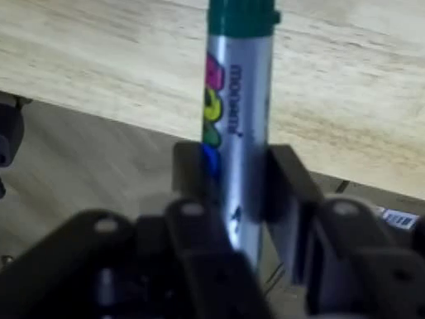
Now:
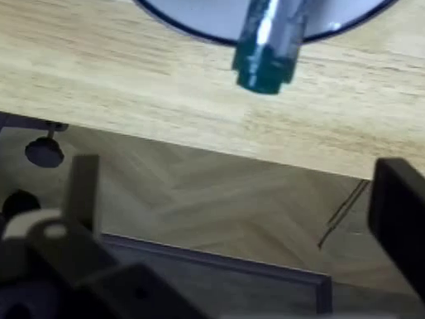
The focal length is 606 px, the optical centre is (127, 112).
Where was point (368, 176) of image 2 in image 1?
[323, 169]
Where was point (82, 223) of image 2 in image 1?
on the gripper
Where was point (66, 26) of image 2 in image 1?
out of view
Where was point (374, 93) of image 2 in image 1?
[335, 71]
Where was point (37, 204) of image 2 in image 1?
out of view
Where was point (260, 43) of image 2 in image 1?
moved
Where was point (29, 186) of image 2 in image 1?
out of view
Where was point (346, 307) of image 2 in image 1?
out of view
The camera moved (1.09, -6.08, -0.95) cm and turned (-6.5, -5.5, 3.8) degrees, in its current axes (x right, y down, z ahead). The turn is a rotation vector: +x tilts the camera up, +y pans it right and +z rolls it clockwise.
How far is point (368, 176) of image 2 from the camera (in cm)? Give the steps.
In image 1: (323, 169)
Lens distortion: small
Corrected for the turn = (323, 169) rotated by (6.5, 5.5, -3.8) degrees = (390, 85)
Parallax in y = 85 - 176 = -91 px
Pixels from centre = 85 - 112 = -27 px
Depth = (focal length * move down - pixels from centre * move ahead) / parallax = (606 * (-6.08) - (-27) * (-0.95)) / (-91) = (-3684.48 - 25.65) / (-91) = -3710.13 / (-91) = 40.8 cm
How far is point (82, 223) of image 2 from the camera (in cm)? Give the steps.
In image 1: it moves with the camera, so can't triangulate
Depth: about 12.5 cm
